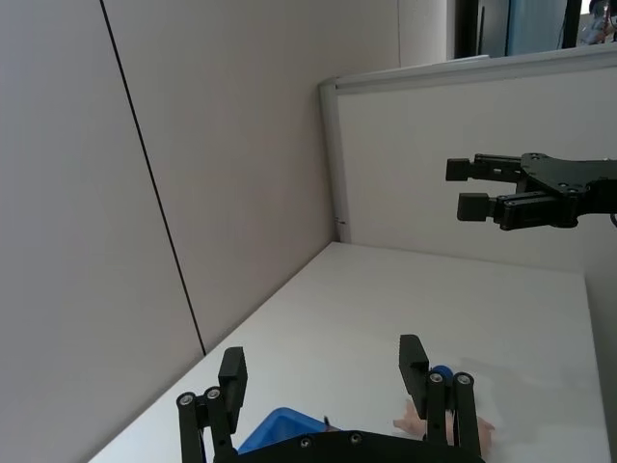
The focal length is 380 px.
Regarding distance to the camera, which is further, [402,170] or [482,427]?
[402,170]

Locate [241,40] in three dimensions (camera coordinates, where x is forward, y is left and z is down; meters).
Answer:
(0.586, 0.106, -0.288)

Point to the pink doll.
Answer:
[414, 424]

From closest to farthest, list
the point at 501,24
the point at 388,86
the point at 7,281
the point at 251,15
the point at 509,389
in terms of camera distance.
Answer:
1. the point at 7,281
2. the point at 509,389
3. the point at 251,15
4. the point at 388,86
5. the point at 501,24

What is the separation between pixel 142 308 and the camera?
0.468 m

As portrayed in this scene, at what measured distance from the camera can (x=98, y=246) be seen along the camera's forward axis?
0.414 metres

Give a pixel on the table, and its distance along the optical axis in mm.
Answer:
(386, 300), 650 mm

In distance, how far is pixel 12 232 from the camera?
342mm

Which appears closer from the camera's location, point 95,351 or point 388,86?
point 95,351

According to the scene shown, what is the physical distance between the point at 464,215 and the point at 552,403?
304 millimetres

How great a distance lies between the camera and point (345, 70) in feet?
2.945

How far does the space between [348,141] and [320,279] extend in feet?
0.942

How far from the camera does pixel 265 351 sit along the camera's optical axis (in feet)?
1.835

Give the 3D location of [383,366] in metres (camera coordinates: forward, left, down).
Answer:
(0.503, -0.097, 0.186)

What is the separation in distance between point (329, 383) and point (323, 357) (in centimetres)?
5.2

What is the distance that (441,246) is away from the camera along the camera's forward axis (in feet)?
2.479

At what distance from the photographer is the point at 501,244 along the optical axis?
69.1cm

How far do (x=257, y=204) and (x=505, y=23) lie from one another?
5.613ft

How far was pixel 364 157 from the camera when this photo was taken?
0.776 meters
